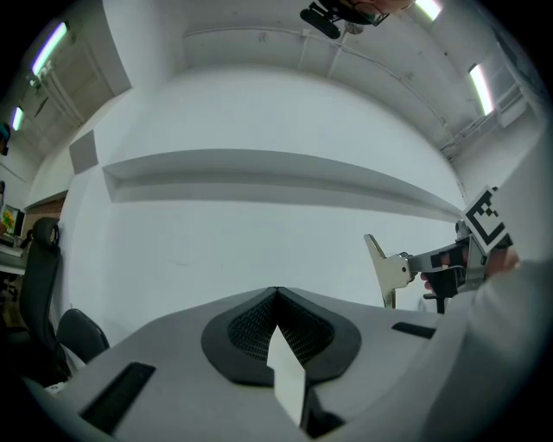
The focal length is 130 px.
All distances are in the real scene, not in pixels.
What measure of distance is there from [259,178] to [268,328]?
62.9cm

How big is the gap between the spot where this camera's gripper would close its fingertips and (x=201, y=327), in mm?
75

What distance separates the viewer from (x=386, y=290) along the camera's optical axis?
0.596ft

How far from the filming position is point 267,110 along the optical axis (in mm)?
590

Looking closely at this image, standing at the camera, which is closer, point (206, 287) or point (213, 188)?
point (206, 287)

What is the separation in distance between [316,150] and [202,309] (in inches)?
25.42

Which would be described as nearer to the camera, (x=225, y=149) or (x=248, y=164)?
(x=225, y=149)

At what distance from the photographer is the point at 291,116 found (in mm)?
595

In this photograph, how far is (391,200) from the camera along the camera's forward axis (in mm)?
735

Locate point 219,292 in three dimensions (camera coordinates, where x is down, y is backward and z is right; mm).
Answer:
(281, -461, -217)

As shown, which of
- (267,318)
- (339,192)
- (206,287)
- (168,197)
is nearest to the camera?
(267,318)

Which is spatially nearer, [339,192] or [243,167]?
[243,167]

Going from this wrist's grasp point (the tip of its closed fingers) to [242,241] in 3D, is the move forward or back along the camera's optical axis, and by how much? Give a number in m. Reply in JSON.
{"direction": "forward", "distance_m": 0.424}

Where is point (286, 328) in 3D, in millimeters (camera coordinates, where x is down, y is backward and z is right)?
(87, -88, 10)

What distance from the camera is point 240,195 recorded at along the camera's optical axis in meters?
0.593

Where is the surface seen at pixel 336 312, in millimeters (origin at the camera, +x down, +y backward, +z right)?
(53, -63, 36)

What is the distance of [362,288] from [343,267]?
165mm

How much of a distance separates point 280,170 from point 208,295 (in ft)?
2.111

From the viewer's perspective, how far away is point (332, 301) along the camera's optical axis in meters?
0.077

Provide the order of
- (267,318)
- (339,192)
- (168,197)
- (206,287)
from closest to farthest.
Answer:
(267,318) < (206,287) < (168,197) < (339,192)

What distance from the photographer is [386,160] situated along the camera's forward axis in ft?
2.033

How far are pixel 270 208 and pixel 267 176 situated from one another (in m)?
0.177

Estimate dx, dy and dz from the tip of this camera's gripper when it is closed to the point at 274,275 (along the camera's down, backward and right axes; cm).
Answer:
(16.7, -39.9, -0.9)

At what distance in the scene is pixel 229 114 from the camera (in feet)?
1.796

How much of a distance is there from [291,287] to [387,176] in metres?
0.796

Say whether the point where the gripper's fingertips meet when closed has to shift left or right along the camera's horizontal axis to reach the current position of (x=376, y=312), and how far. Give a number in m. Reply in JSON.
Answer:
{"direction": "right", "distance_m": 0.052}

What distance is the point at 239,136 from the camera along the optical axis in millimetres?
500
